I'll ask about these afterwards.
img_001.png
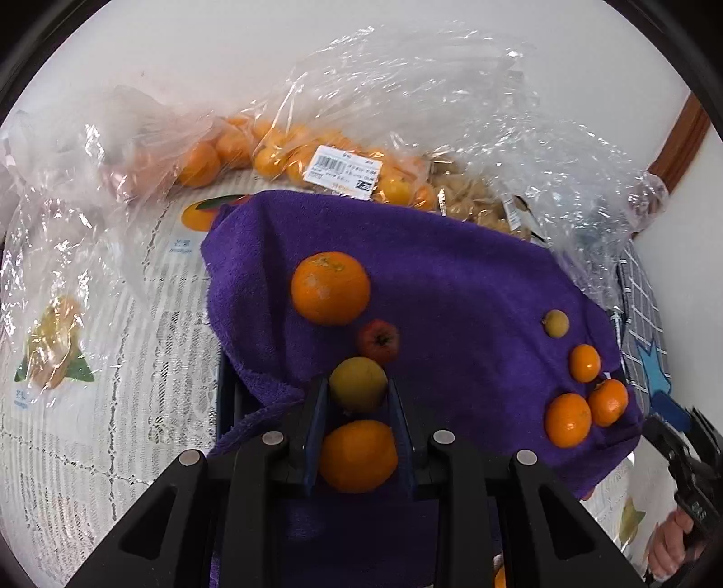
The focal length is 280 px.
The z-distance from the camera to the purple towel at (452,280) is 203mm.
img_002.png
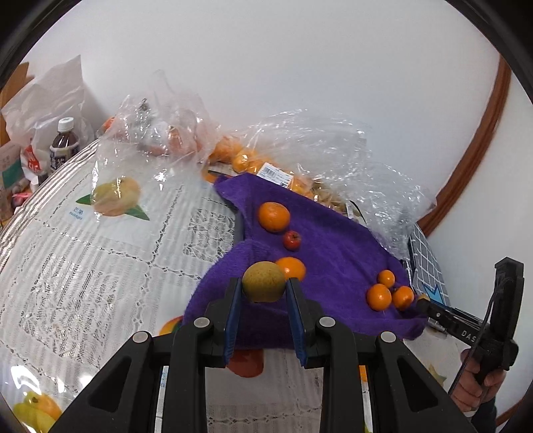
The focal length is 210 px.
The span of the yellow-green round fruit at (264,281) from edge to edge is 26mm.
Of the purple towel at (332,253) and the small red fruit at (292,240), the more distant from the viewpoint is the purple towel.
